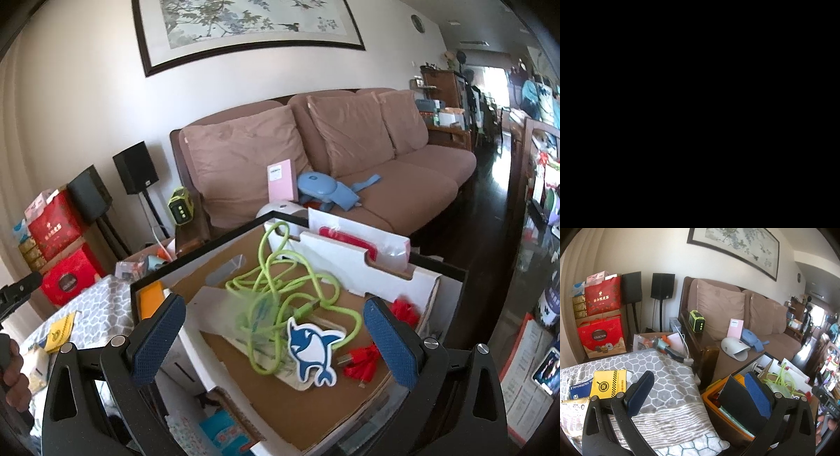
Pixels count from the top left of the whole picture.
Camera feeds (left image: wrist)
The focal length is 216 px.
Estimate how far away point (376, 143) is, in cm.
111.1
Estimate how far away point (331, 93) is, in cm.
109.5
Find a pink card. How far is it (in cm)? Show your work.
Position in the image: (281, 178)
Endpoints: (267, 182), (296, 180)
Span in pixels = √((296 - 267)² + (182 - 180)²) = 29 px
Physical span ≈ 12.0 cm
Depth = focal length · physical span / span in pixels = 216 · 12.0 / 29 = 89.4 cm
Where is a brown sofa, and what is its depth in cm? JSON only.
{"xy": [350, 158], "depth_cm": 106.6}
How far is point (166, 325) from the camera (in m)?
0.08
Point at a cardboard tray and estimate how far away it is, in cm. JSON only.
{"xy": [314, 403], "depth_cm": 13.3}
